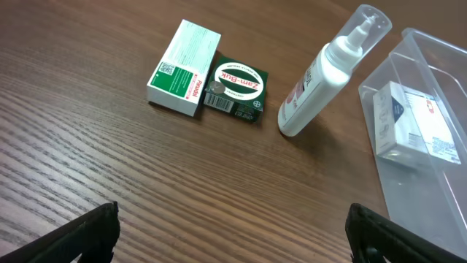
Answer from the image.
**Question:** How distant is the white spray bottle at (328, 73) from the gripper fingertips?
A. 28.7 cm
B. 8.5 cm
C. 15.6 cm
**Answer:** C

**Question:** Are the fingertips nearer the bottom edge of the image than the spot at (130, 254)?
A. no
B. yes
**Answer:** A

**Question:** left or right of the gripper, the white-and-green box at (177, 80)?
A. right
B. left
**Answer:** B

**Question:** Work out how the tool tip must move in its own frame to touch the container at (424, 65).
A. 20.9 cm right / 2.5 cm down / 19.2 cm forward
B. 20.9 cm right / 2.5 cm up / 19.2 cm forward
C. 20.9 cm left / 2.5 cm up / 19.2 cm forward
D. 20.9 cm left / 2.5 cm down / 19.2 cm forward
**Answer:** B

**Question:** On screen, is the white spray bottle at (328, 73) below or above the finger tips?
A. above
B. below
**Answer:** A

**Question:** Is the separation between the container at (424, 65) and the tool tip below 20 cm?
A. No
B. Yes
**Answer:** A

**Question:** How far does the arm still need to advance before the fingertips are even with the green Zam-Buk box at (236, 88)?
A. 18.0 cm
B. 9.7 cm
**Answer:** A

